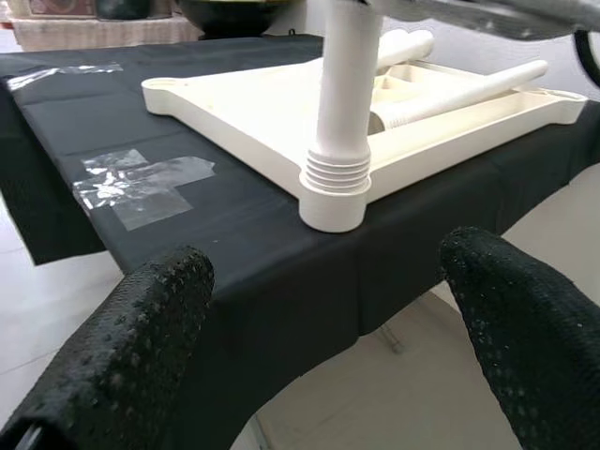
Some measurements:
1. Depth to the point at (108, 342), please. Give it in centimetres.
6.0 centimetres
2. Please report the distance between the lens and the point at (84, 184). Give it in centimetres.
33.0 centimetres
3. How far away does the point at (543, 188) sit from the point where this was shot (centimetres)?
48.7 centimetres
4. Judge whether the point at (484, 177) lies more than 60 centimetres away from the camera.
no
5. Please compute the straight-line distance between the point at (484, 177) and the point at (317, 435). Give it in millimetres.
680 millimetres
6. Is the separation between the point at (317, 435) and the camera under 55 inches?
yes
